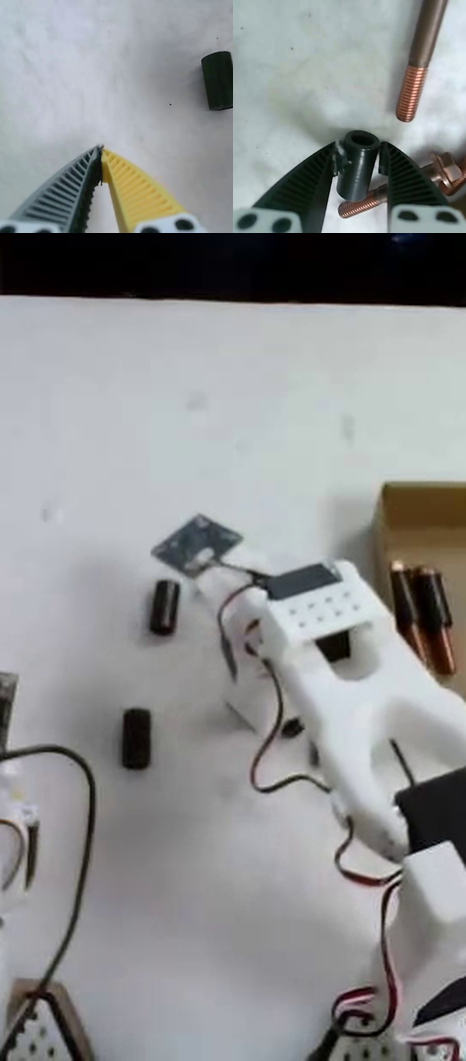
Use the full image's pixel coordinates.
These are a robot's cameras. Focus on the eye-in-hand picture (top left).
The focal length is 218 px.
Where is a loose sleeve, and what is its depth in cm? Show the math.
Pixel: (220, 80)
Edges: (214, 52), (225, 109)
Span in the image = √((225 - 214)² + (109 - 52)²) = 58 px
Physical span ≈ 3.8 cm
Distance from the camera = focal length · physical span / span in the image = 218 · 3.8 / 58 = 14.3 cm
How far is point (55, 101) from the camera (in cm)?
16.2
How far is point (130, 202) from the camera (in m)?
0.091
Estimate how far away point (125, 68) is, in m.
0.163
